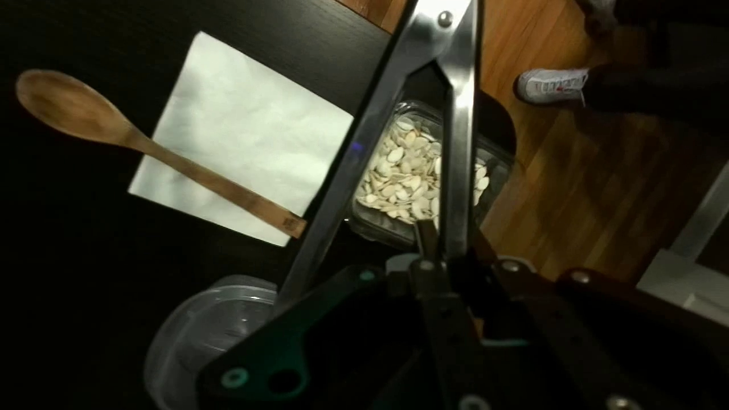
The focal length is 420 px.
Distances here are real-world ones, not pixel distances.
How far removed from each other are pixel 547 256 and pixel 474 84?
1744 millimetres

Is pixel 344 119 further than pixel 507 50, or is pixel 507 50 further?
pixel 507 50

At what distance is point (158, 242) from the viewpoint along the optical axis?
1.400ft

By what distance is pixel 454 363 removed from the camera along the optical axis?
79 millimetres

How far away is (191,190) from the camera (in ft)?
1.37

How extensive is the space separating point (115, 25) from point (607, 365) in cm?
41.9

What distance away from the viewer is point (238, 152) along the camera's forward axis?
421 millimetres

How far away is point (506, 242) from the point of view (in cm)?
160.9

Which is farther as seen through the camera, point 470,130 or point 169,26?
point 169,26

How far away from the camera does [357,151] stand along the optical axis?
0.14 m

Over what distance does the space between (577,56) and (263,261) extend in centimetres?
135.5

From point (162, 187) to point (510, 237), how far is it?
4.663ft

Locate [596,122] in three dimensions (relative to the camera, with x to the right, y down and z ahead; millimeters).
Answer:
(838, -309, 1534)

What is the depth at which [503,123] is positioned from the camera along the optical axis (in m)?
0.51

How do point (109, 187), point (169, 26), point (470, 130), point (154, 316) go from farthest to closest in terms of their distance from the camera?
point (154, 316) > point (109, 187) > point (169, 26) > point (470, 130)

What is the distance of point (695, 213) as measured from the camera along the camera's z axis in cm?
191.2

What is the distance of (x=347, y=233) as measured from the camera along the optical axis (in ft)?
1.63

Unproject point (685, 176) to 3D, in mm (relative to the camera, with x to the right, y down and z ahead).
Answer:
(1365, -127, 1796)

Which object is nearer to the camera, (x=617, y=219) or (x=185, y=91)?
(x=185, y=91)

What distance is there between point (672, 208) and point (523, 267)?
2149 mm

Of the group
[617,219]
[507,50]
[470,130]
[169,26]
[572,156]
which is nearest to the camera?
[470,130]

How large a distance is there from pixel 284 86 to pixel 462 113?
0.32 meters

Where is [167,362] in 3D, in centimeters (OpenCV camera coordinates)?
(-18.5, 14.5, 38.7)
